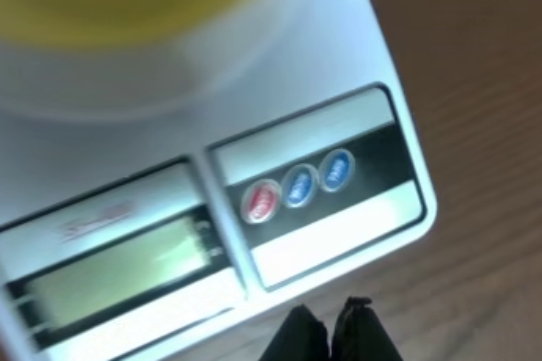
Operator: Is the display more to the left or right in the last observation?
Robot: left
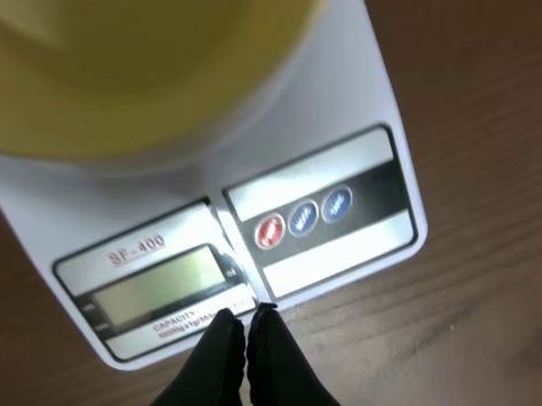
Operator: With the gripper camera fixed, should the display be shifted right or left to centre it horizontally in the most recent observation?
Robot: right
